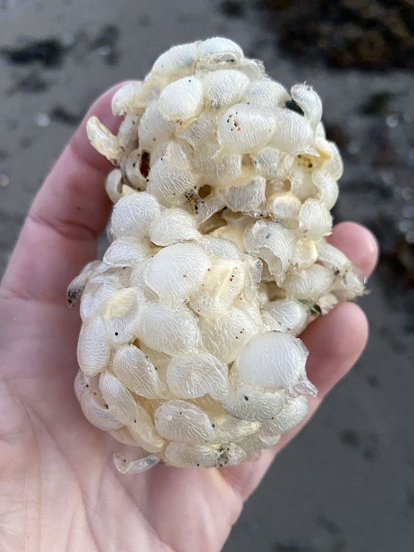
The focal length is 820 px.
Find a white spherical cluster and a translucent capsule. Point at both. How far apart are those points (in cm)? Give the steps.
White spherical cluster: pixel (207, 260), depth: about 16.1 cm
Translucent capsule: pixel (271, 361), depth: about 15.4 cm
Offset in the image plane: about 2.3 cm
Depth offset = 16.1 - 15.4 = 0.7 cm
Total distance = sqrt(offset in the image plane^2 + depth offset^2) = sqrt(2.3^2 + 0.7^2) = 2.4 cm
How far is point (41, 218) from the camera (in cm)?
21.2
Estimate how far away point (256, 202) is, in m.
0.173
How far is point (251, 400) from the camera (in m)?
0.157
